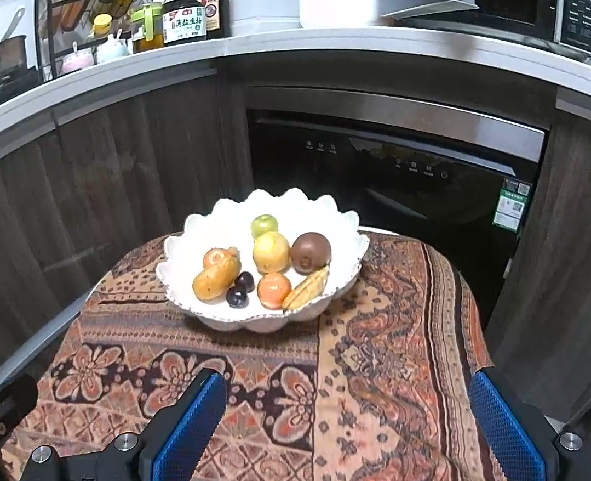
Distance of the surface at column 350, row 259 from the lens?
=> About 0.44 metres.
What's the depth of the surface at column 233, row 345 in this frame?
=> About 0.39 metres.
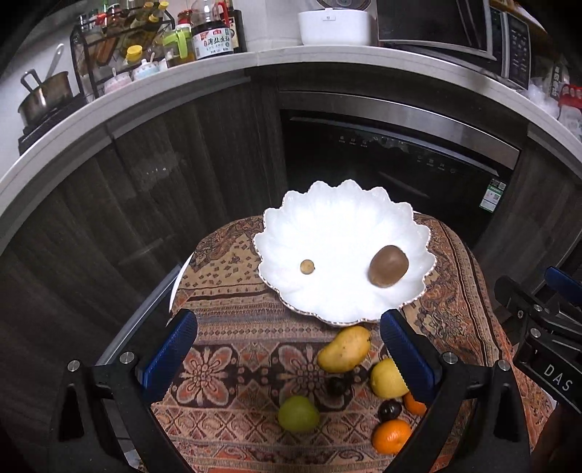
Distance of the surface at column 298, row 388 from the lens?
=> About 0.25 metres.
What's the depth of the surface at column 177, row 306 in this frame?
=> About 0.34 metres.
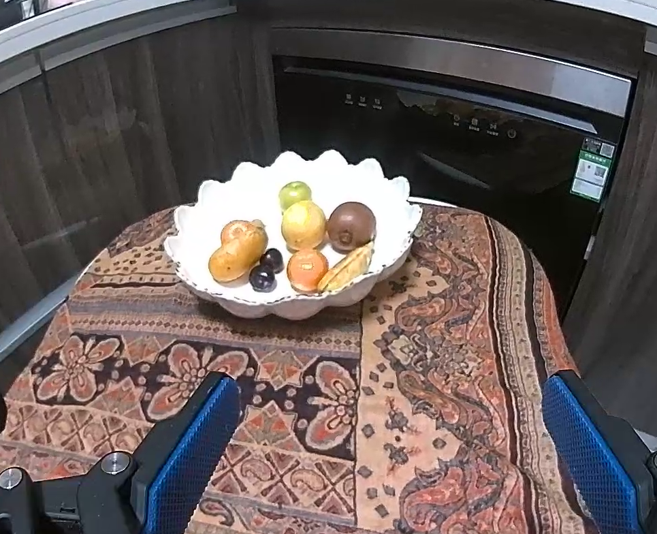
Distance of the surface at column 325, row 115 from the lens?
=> About 0.70 metres.
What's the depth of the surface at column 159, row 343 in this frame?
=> About 0.42 metres.
